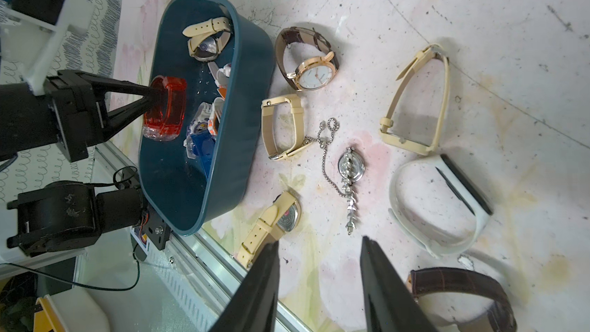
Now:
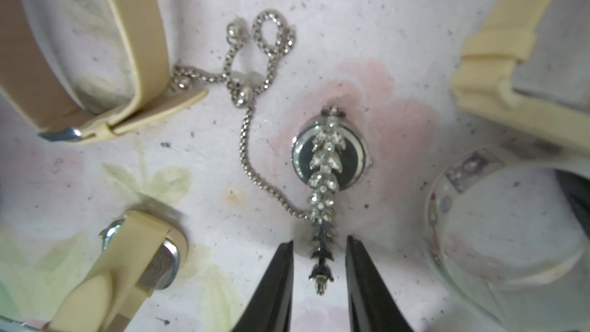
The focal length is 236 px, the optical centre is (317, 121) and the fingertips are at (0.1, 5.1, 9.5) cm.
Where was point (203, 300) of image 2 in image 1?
[303, 247]
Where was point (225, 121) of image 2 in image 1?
[318, 155]
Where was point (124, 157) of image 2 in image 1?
[285, 170]
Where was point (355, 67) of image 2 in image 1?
[358, 133]
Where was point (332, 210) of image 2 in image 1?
[353, 192]
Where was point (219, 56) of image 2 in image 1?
[317, 132]
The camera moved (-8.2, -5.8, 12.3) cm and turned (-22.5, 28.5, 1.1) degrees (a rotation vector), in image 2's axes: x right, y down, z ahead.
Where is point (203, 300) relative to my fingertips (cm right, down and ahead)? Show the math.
In image 1: (303, 247)
Lens distortion: small
Without the rotation = (303, 247) rotated by (22.5, -28.5, -1.1) degrees = (181, 154)
Parallax in y = 154 − 300 = -146 px
Pixels from centre = 154 − 121 = 33 px
Depth = (focal length × move down − pixels from centre × move ahead) / parallax = (236 × (-5.8) − 33 × 12.3) / (-146) = (-1368.8 − 405.9) / (-146) = -1774.7 / (-146) = 12.2 cm
Right of the camera ≈ -5.9 cm
Down from the camera ≈ 8.7 cm
From the fingertips = (right, down, depth) − fingertips = (-5.9, 8.7, 12.2) − (0.1, 5.1, 9.5) = (-6.0, 3.6, 2.7) cm
Between the fingers? no
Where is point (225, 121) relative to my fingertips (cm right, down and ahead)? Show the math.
In image 1: (318, 155)
Lens distortion: small, but non-square pixels can throw off triangulation
Estimated depth ≈ 8.6 cm
Right of the camera = (x − centre x) × depth / focal length = (225 − 317) × 8.6 / 236 = -3.4 cm
Down from the camera = (y − centre y) × depth / focal length = (121 − 121) × 8.6 / 236 = 0.0 cm
From the fingertips = (right, down, depth) − fingertips = (-3.4, 0.0, 8.6) − (0.1, 5.1, 9.5) = (-3.5, -5.1, -0.9) cm
Between the fingers? no
